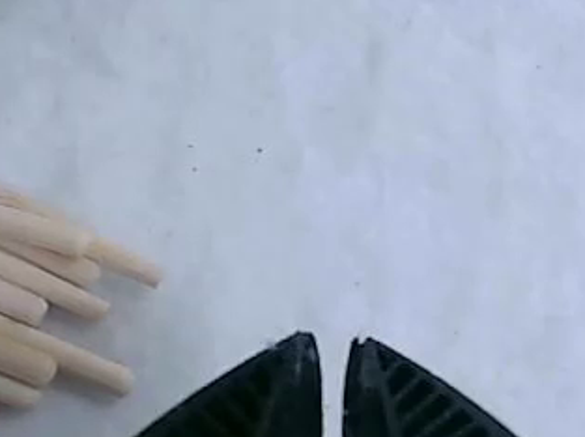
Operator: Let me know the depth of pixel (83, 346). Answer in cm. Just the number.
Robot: 17.2
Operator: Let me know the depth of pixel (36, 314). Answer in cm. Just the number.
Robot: 16.5
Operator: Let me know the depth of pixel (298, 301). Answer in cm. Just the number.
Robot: 18.6
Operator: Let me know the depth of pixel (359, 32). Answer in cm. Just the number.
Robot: 22.5
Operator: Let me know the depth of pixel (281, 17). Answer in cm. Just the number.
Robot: 22.2
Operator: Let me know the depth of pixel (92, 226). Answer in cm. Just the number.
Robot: 18.3
